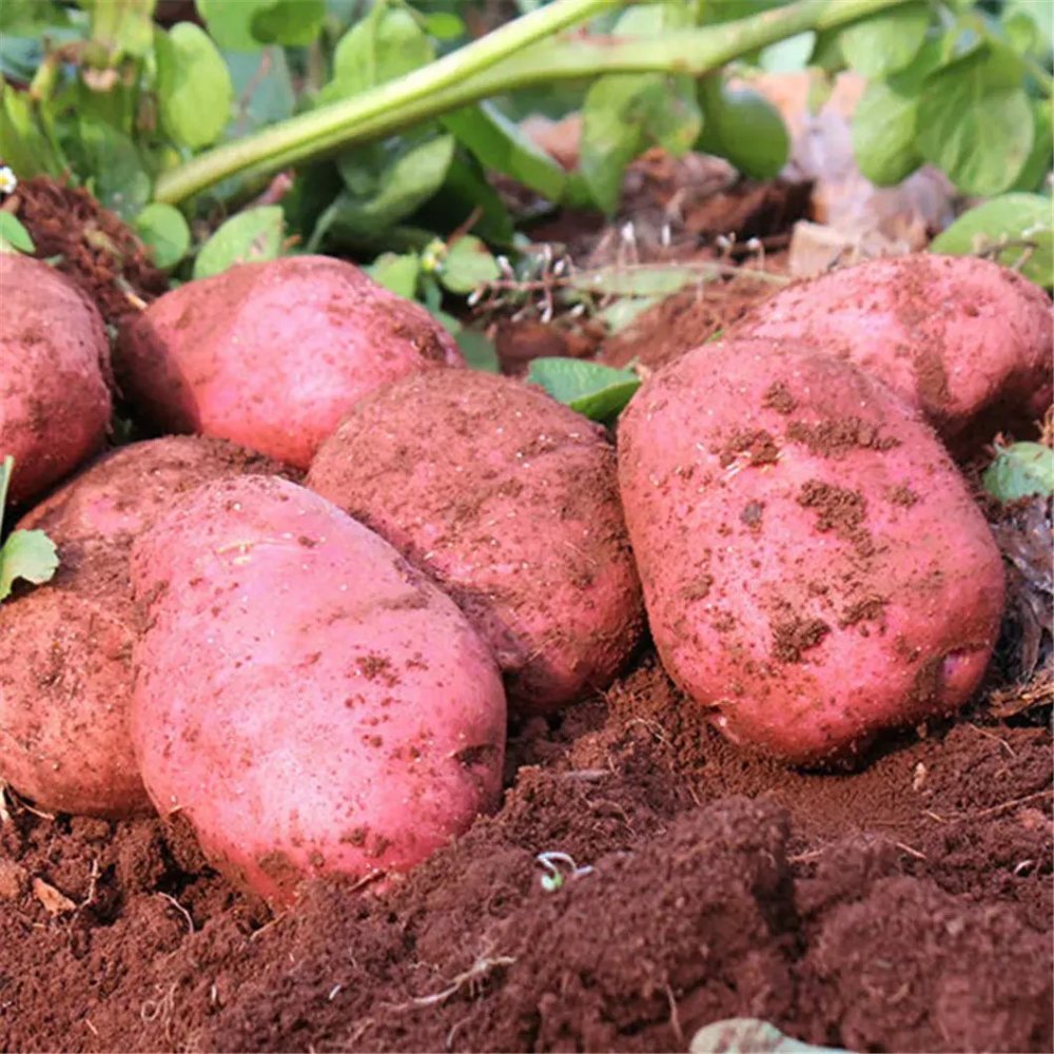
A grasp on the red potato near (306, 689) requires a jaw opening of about 83 mm.
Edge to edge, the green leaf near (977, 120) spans 43 mm.
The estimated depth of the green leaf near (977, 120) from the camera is 841 mm.
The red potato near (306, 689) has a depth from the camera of 526 mm.
